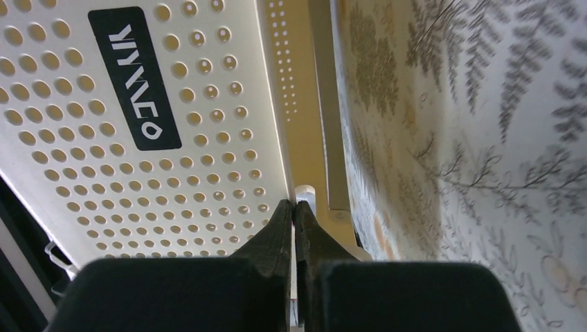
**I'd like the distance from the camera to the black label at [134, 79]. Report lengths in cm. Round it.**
14 centimeters.

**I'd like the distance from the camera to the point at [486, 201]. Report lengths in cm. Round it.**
11 centimeters.

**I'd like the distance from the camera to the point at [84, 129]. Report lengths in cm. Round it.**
15 centimeters.

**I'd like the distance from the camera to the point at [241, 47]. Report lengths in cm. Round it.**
13 centimeters.

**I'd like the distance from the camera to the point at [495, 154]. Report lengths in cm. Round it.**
10 centimeters.

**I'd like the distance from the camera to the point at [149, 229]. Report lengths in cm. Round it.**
18 centimeters.

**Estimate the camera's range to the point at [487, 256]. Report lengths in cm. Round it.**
12 centimeters.

